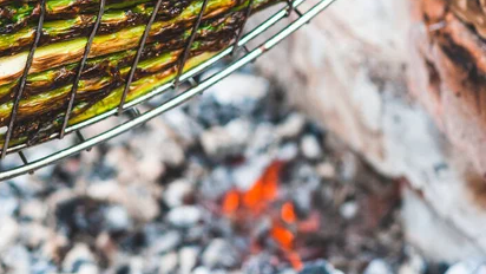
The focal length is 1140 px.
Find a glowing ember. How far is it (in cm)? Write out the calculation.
Location: (270, 211)
Opposite edges: (249, 189), (301, 267)
Size in pixels = √((301 - 249)² + (267 - 189)²) = 94 px
True size ≈ 5.1 cm
Depth = focal length × true size / size in pixels = 1140 × 5.1 / 94 = 61.9 cm
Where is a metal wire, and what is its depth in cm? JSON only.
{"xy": [41, 13], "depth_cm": 38.5}
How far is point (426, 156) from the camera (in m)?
0.56
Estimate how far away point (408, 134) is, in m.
0.57
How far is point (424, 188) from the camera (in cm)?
56.6
